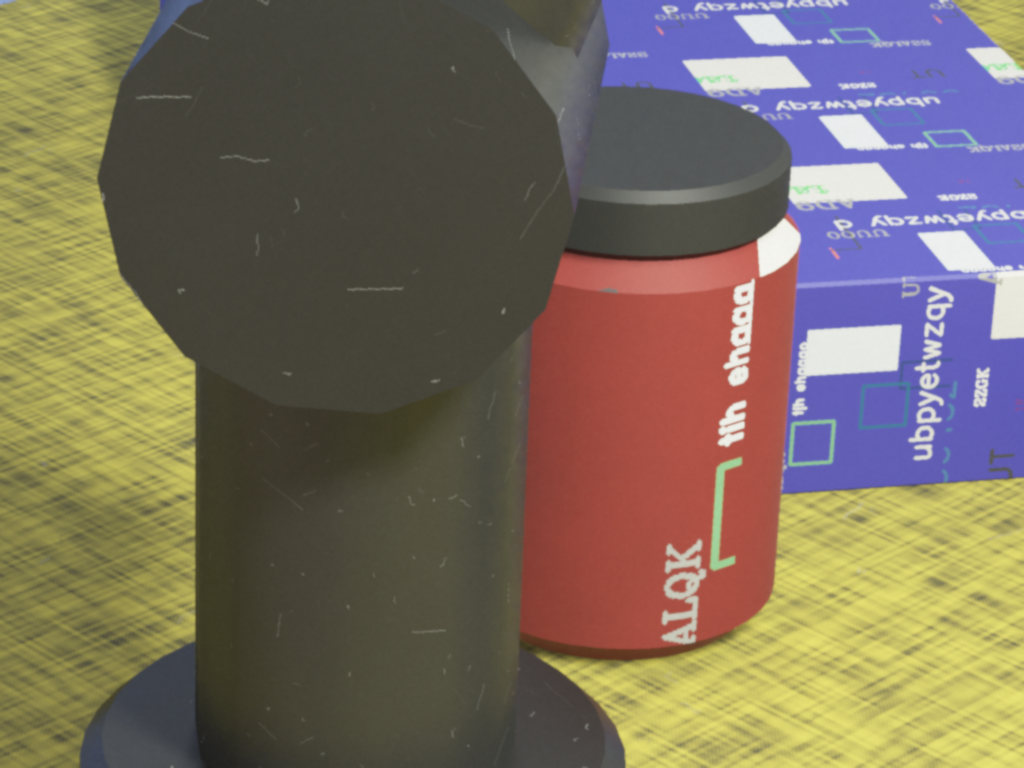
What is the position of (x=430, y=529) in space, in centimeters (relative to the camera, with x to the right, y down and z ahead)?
(-1.4, 2.5, 61.5)

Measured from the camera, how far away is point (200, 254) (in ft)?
1.903

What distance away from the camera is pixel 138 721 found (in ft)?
2.172

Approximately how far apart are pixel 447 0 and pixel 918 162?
0.343 m

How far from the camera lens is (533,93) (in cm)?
56.4

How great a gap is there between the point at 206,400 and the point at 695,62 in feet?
1.156

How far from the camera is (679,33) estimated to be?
0.967 m

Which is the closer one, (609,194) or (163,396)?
(609,194)

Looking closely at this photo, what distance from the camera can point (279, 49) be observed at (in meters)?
0.564

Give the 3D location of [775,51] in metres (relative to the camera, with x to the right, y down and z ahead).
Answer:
(0.069, -0.087, 0.957)

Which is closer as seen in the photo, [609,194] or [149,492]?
[609,194]

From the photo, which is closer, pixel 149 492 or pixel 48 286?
pixel 149 492

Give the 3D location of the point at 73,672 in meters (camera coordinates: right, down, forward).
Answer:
(-0.090, 0.059, 0.749)

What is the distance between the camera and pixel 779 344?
2.446ft

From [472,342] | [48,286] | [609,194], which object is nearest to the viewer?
[472,342]

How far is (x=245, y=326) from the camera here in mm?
584

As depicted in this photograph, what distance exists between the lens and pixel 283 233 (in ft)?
1.894

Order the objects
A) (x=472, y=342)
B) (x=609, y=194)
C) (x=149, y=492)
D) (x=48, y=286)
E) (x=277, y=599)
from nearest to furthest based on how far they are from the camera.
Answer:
1. (x=472, y=342)
2. (x=277, y=599)
3. (x=609, y=194)
4. (x=149, y=492)
5. (x=48, y=286)

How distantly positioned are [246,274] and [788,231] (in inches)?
7.65

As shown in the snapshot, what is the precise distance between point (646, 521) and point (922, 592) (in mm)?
83

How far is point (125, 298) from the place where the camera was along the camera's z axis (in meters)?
0.925

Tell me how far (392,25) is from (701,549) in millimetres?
216

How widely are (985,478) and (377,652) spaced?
26.2cm
